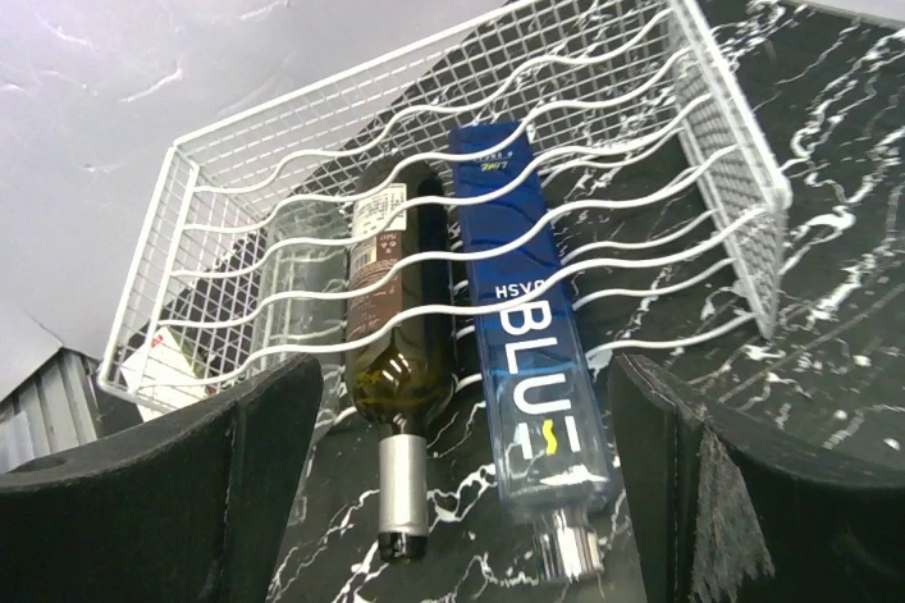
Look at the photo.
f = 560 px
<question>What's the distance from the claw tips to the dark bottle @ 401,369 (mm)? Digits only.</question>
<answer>206</answer>
